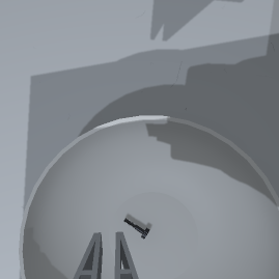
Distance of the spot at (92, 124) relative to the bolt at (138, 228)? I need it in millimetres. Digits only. 103
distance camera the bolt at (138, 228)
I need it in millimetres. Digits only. 265
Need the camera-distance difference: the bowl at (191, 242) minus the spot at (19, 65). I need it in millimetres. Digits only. -43
